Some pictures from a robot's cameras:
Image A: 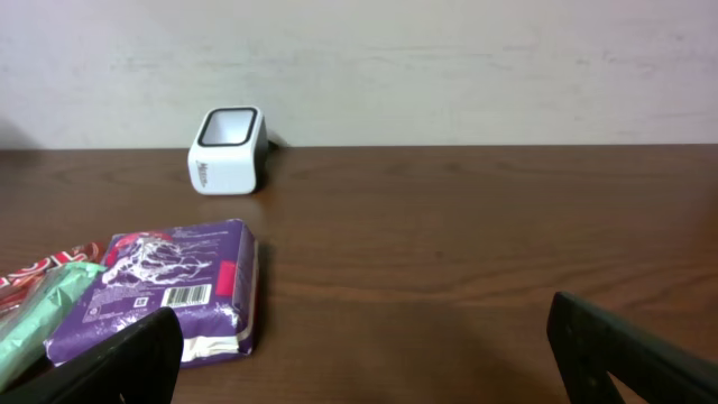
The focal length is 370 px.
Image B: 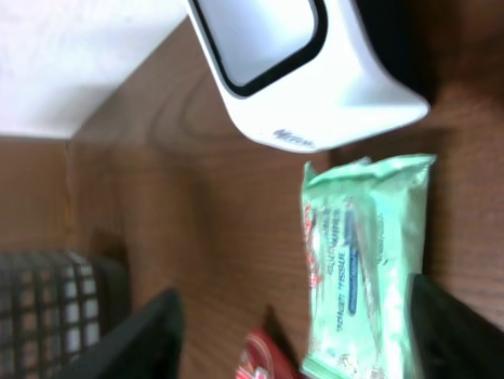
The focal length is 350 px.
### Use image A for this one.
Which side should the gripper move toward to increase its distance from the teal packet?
Right

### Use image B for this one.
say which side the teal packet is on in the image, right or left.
Right

